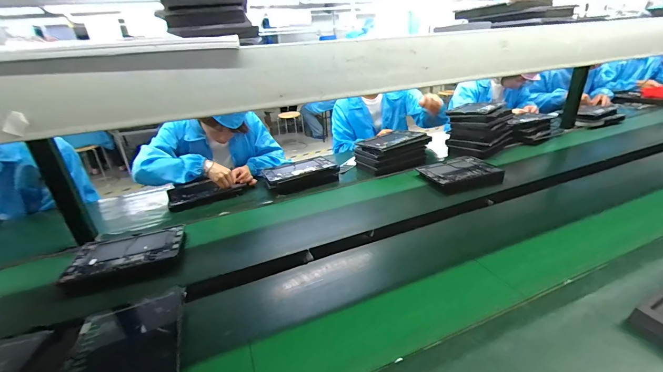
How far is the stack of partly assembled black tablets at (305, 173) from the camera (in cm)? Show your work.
Endpoints: (266, 184), (339, 166)
True span ≈ 28.2 cm
Span in the image = √((339 − 266)² + (184 − 166)²) = 75 px
Focal length ≈ 300 px
Distance from the camera = focal length × true span ÷ span in the image = 300 × 28.2 ÷ 75 = 112.8 cm
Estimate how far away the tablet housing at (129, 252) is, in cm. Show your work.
Endpoints: (65, 269), (184, 246)
True span ≈ 30.7 cm
Span in the image = √((184 − 65)² + (269 − 246)²) = 121 px
Distance from the camera = focal length × true span ÷ span in the image = 300 × 30.7 ÷ 121 = 76.1 cm
